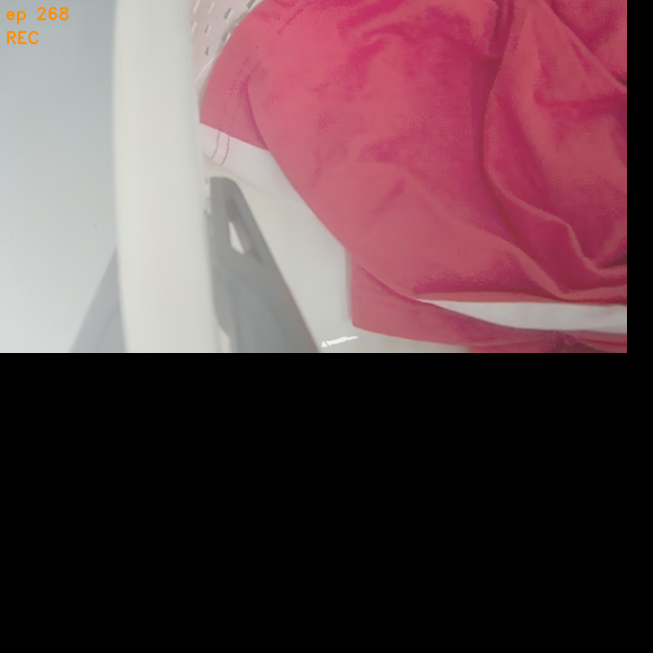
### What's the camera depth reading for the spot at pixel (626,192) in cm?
20.0 cm

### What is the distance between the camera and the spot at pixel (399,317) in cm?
20.7 cm

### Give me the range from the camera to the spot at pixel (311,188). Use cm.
20.3 cm

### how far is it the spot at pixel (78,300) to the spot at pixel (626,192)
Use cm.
22.8 cm

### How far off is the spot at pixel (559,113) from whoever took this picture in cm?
20.5 cm

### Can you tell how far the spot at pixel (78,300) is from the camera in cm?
21.5 cm

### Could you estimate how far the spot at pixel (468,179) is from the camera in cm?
21.1 cm

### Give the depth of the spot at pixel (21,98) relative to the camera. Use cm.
21.5 cm

